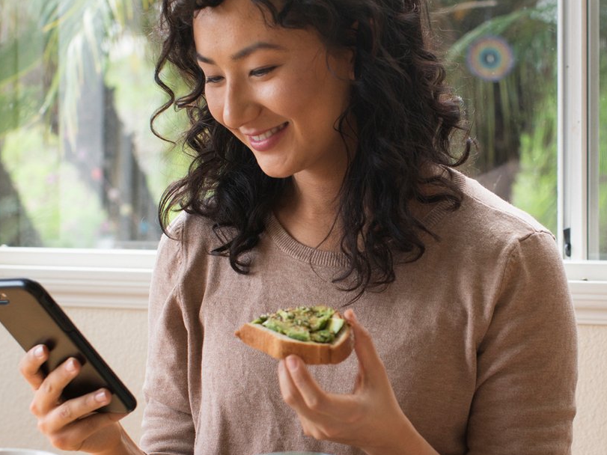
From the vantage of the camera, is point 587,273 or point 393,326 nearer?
point 393,326

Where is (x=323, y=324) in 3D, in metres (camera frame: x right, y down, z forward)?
(0.02, 0.11, 1.19)

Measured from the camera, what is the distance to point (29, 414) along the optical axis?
8.31ft

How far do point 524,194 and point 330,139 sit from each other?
87cm

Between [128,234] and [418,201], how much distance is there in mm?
1239

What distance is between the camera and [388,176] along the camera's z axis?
149cm

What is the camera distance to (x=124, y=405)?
120cm

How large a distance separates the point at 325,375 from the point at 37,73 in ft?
4.97

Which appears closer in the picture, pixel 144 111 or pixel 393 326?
pixel 393 326

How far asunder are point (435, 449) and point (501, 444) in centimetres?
9

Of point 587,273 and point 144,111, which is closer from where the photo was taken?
point 587,273

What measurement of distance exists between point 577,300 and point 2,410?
137 cm

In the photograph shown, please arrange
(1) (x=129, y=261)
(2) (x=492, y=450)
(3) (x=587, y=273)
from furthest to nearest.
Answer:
(1) (x=129, y=261) → (3) (x=587, y=273) → (2) (x=492, y=450)

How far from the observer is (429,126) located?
5.06 feet

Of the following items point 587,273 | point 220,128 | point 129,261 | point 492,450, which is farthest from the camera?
point 129,261

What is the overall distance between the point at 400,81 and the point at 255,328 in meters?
0.48

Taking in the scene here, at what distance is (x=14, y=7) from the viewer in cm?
266

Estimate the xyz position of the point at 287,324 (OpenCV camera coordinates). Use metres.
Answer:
(-0.02, 0.11, 1.20)

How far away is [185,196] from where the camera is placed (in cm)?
168

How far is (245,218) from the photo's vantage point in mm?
1576

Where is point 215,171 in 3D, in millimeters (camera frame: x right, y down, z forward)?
(-133, -85, 1641)

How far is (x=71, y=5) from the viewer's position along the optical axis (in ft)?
8.58

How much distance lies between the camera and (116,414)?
1.26 meters
